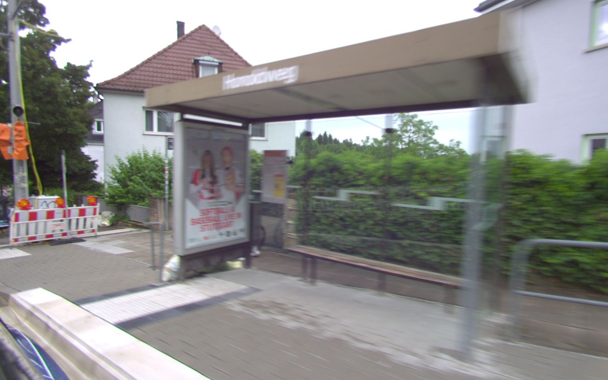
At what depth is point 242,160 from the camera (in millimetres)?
5600

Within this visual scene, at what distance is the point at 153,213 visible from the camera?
1183 cm

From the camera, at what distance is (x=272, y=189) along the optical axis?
538 centimetres

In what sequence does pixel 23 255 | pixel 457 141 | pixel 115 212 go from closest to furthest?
1. pixel 23 255
2. pixel 115 212
3. pixel 457 141

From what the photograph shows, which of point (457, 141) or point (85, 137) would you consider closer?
point (85, 137)

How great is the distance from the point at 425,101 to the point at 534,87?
1085mm

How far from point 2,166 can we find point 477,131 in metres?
25.7

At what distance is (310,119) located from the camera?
4946mm

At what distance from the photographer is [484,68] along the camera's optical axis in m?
2.37

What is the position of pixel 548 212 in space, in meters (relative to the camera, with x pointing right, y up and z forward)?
(3.57, -0.32, 4.89)

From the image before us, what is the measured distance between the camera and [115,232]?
12.0 metres

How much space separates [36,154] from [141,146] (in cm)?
495

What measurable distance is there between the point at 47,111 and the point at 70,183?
831 cm

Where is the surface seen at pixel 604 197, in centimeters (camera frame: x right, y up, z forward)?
(404, -10, 451)

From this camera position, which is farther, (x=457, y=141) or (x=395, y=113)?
(x=457, y=141)

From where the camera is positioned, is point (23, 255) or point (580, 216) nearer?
point (580, 216)

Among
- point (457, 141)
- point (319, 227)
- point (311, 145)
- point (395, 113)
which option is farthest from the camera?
point (457, 141)

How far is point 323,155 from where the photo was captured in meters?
6.85

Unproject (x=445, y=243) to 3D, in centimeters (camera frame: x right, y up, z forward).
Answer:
(244, -89, 578)

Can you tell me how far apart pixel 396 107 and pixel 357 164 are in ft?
8.84

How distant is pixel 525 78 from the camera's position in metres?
3.20

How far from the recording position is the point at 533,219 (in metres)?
5.03

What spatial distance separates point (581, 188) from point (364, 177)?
10.9 ft
